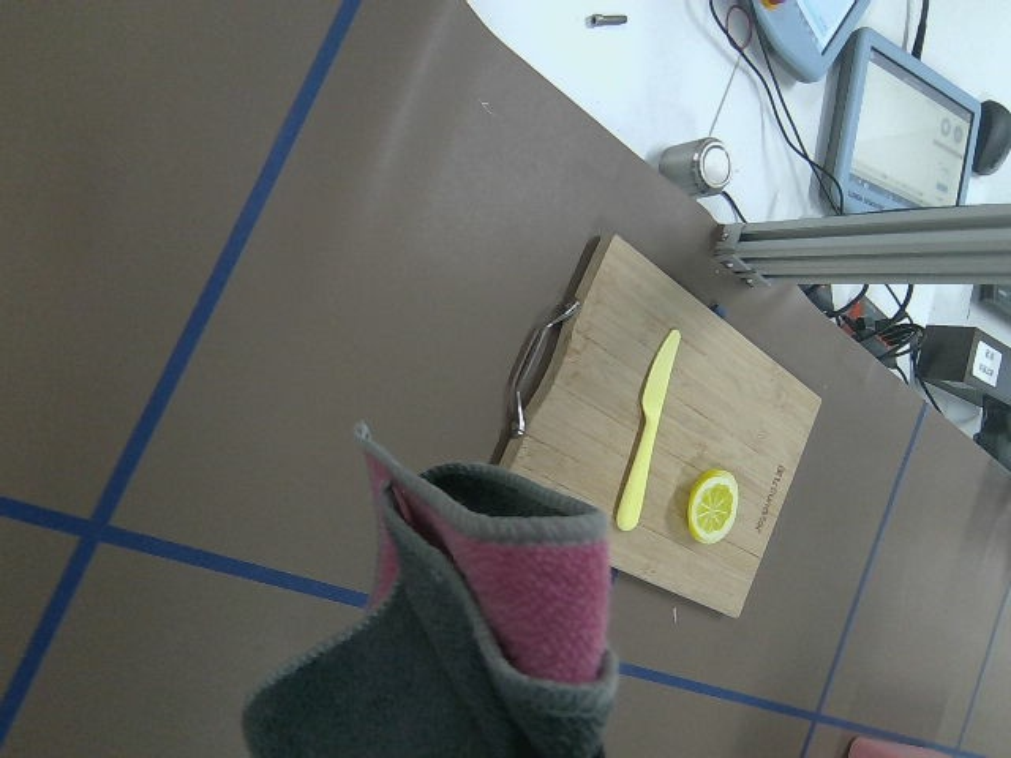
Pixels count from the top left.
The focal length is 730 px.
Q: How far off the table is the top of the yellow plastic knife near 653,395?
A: The top of the yellow plastic knife near 653,395 is 2.1 centimetres above the table.
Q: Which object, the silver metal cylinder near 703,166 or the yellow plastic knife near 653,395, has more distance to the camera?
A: Comparing the silver metal cylinder near 703,166 with the yellow plastic knife near 653,395, the object at greater depth is the silver metal cylinder.
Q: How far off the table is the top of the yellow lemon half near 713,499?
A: Measured up from the table, the highest point of the yellow lemon half near 713,499 is at 3.5 centimetres.
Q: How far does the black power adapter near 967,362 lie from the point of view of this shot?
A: The depth of the black power adapter near 967,362 is 103.3 centimetres.
